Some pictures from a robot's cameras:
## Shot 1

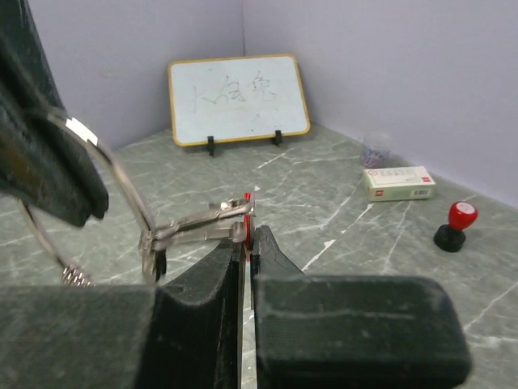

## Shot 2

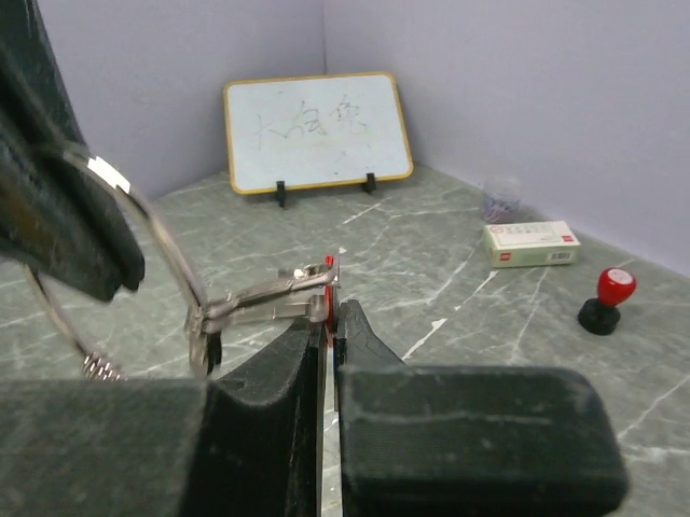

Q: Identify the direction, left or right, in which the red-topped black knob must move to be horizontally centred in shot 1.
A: Left.
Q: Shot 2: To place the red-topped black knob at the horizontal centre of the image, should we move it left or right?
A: Left.
